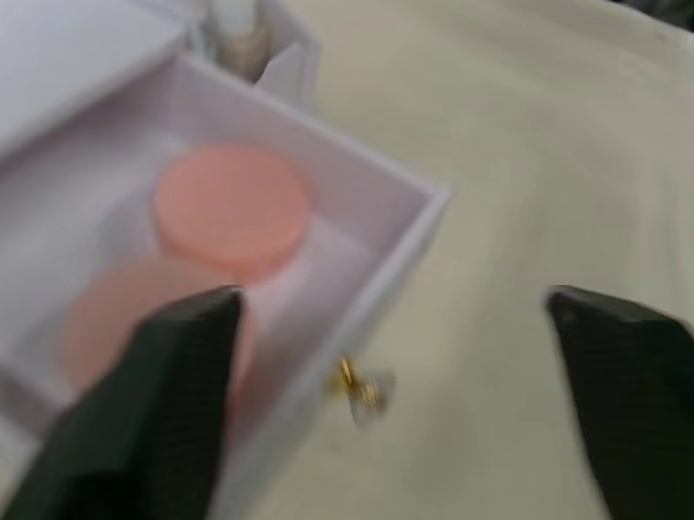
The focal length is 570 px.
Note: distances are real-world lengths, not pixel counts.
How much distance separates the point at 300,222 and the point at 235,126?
0.05m

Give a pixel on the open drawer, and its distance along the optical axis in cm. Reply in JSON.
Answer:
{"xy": [316, 291], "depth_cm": 20.5}

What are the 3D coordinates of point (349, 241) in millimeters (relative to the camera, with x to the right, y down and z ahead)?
(1, -8, 223)

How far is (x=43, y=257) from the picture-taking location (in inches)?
7.28

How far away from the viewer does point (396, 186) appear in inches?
8.11

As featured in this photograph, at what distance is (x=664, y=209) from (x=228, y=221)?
343 mm

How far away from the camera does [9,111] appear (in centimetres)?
16.6

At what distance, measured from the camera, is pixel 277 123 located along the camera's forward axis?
0.698 feet

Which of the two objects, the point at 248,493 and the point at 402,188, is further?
the point at 402,188

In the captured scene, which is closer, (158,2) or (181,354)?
(181,354)

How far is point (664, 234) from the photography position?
0.39 metres

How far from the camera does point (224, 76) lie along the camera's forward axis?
0.21m

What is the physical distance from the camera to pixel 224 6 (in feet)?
0.94

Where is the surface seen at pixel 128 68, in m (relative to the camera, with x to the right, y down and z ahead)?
(-0.074, -0.065, 0.191)

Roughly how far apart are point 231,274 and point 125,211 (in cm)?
5.2

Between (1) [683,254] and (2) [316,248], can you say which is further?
(1) [683,254]

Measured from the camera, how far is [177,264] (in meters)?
0.17
